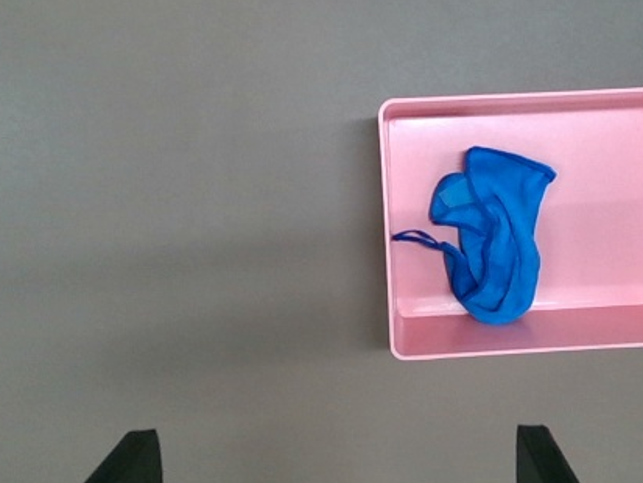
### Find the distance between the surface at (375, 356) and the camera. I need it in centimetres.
About 67.0 cm

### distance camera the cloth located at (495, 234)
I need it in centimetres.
About 60.8 cm

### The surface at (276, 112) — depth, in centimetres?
About 63.4 cm

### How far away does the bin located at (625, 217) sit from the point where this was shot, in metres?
About 0.622 m

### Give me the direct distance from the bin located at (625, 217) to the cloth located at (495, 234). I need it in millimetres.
About 150 mm

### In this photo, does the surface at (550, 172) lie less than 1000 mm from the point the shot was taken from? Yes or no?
Yes

